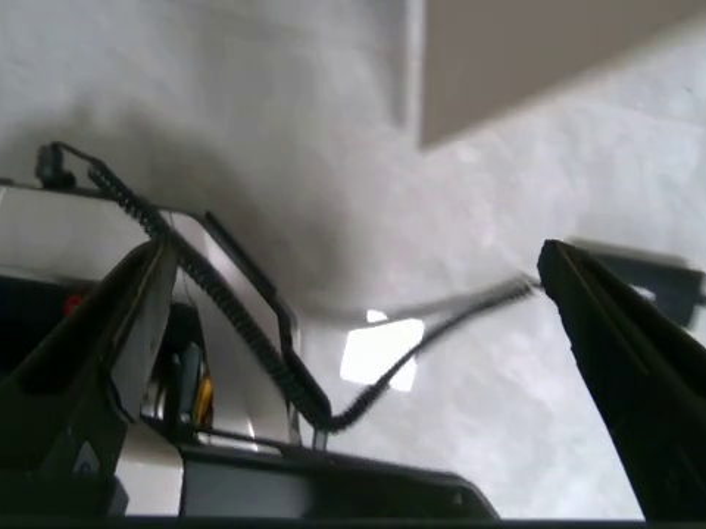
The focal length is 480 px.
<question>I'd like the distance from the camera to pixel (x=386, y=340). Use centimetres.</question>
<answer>77.6 centimetres</answer>
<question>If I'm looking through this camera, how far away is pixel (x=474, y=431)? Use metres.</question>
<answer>0.811 metres</answer>
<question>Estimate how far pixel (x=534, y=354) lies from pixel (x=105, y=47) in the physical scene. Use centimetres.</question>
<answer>80.8 centimetres</answer>
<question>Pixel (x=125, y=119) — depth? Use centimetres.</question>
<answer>69.0 centimetres</answer>
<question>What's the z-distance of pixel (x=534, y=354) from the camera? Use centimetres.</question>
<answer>79.0 centimetres</answer>
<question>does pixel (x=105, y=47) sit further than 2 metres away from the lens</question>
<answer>no</answer>
